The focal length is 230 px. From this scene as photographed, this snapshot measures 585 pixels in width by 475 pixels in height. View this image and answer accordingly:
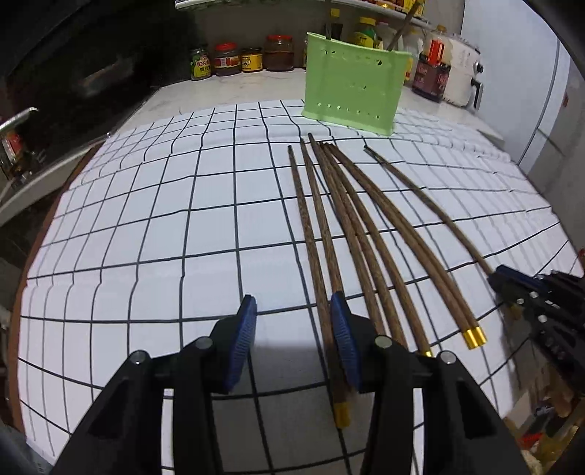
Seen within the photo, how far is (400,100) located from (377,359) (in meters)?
0.60

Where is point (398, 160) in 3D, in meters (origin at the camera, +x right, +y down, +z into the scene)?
(0.128, -0.102, 0.235)

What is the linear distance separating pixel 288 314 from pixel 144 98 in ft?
2.27

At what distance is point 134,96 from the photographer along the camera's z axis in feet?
1.43

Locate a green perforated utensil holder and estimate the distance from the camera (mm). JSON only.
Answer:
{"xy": [353, 91], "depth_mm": 243}

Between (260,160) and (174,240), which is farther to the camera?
(260,160)

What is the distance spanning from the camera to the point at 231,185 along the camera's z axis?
19.4 cm

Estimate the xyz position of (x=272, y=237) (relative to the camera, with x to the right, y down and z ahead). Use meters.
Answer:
(-0.014, -0.006, 0.161)

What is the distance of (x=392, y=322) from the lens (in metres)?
0.12

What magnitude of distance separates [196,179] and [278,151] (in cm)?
9.1

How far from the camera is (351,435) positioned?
0.282 ft

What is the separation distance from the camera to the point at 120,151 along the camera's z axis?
0.25 meters

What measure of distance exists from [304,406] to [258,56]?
802 millimetres

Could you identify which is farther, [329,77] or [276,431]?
[329,77]

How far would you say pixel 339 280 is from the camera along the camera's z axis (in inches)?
5.55

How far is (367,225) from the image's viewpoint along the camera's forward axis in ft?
0.56

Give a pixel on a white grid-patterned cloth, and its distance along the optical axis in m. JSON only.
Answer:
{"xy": [146, 219], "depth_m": 0.167}

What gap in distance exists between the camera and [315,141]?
240mm

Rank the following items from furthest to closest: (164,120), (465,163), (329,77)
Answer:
(164,120), (465,163), (329,77)
